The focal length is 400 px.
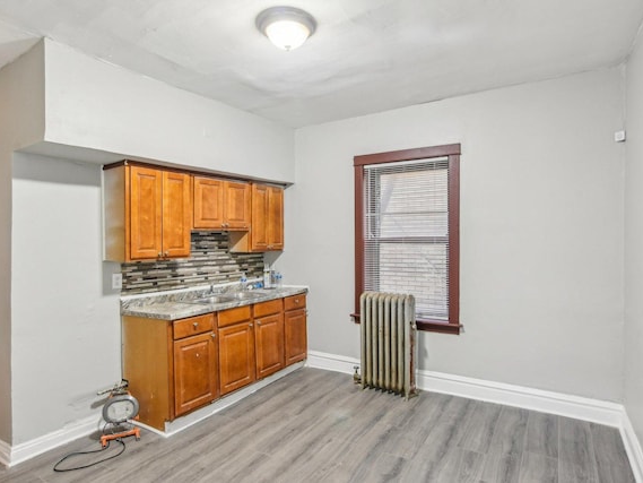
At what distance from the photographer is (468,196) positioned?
3580 millimetres

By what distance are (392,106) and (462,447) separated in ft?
9.69

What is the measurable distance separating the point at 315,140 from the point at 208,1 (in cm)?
242

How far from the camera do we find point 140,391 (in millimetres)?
3135

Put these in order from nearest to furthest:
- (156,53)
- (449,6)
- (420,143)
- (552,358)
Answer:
(449,6)
(156,53)
(552,358)
(420,143)

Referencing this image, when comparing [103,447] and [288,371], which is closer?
[103,447]

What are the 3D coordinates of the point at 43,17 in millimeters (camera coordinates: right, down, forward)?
(-1541, -1240, 2209)

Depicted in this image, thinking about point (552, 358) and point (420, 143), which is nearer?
point (552, 358)

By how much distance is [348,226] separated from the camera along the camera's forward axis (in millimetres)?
4231

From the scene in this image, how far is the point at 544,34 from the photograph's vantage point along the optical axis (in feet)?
8.20

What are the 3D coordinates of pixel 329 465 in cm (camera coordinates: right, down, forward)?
(5, 143, 254)

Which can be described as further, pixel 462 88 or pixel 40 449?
pixel 462 88

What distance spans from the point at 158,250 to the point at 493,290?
2.84m

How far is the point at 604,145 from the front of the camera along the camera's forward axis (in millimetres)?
3022

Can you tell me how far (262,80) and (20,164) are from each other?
180 cm

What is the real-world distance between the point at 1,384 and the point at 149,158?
1848mm

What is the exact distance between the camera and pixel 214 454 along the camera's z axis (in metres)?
2.68

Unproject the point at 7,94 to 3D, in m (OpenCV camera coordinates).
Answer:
(-2.15, -1.00, 2.72)

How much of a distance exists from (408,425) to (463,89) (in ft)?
9.17

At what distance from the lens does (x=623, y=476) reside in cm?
237

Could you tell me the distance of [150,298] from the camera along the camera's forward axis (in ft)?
11.3

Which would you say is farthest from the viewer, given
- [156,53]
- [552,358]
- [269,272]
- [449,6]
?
[269,272]

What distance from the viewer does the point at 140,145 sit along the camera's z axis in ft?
9.67
